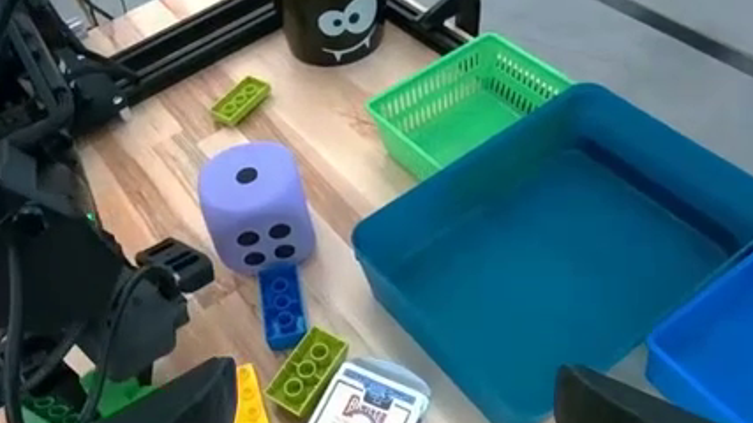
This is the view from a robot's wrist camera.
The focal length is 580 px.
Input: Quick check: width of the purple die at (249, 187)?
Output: 0.076 metres
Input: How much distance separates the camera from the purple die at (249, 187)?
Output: 0.434 metres
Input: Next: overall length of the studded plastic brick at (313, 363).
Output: 0.063 metres
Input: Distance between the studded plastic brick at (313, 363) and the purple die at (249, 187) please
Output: 0.141 metres
